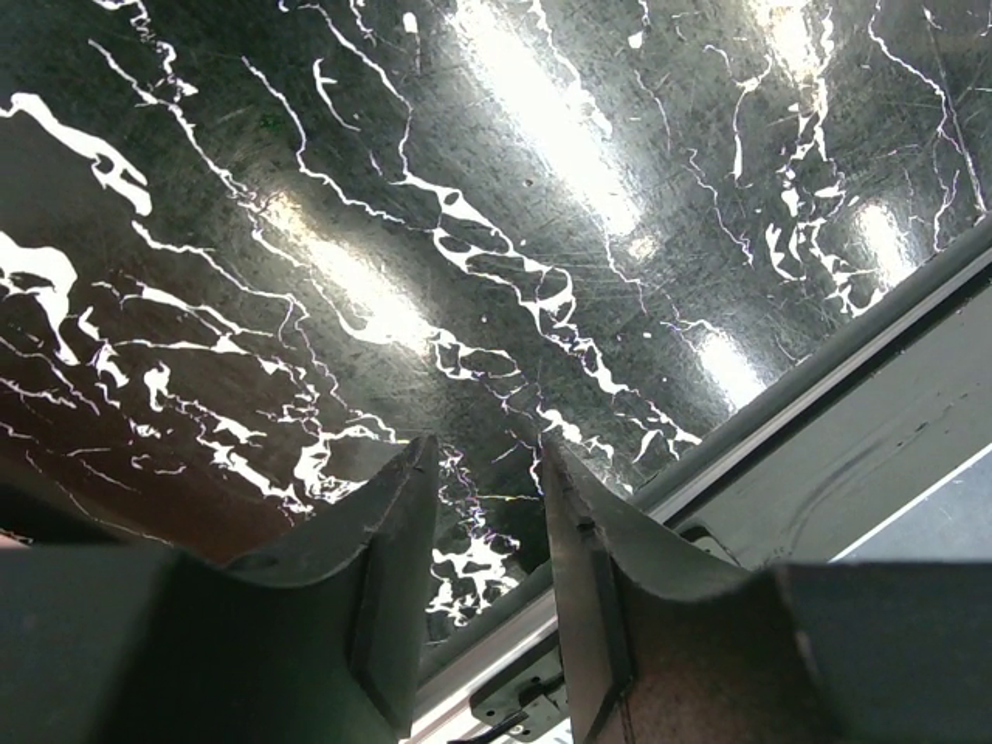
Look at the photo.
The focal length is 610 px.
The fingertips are 13.7 centimetres off the tabletop.
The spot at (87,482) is 0.0 centimetres above the tabletop.
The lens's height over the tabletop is 25.8 centimetres.
